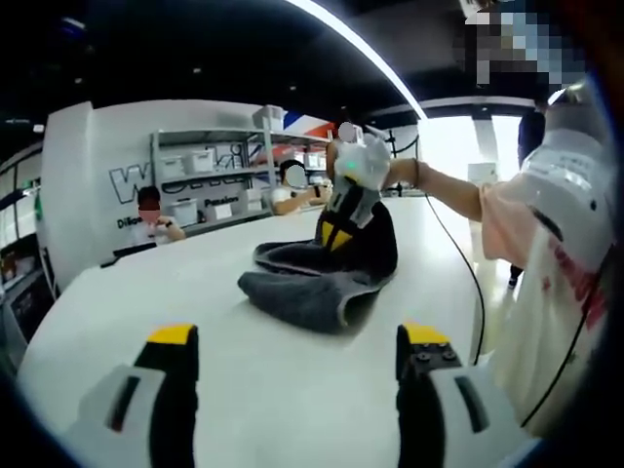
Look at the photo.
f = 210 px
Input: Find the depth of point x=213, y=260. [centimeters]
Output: I'd estimate 56.3 centimeters.
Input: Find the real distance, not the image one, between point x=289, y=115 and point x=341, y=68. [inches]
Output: That's roughly 70.9 inches.
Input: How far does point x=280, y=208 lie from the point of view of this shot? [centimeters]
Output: Point x=280, y=208 sits about 150.5 centimeters away.
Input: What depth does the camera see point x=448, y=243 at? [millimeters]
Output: About 439 millimeters.
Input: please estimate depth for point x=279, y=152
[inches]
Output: It's about 157.8 inches away.
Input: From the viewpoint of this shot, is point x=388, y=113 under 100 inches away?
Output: no
